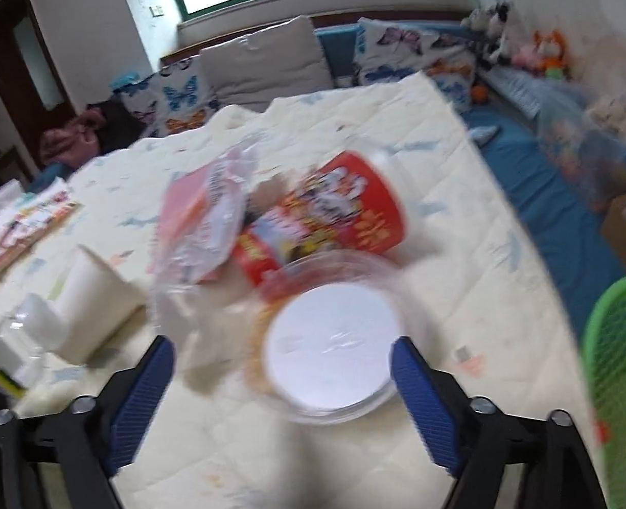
Question: If I'm looking through this camera, how far away is pixel (27, 200) (inches)?
Answer: 18.1

Question: Tell me how far into the scene pixel (245, 100) sits, measured from the camera. [inches]
Answer: 55.3

Question: i need the depth for pixel (440, 114)
[inches]
Answer: 15.2

Question: camera to pixel (133, 399) distance pls
[inches]
Answer: 2.8

Question: Estimate the camera's range to pixel (365, 378). [inches]
Answer: 5.6

Question: Check whether the distance from the camera to pixel (458, 69) exceeds 110 inches. (yes/no)
Answer: no

Question: Can you tell how far pixel (542, 219) is from the camera (inches)?
Answer: 25.0

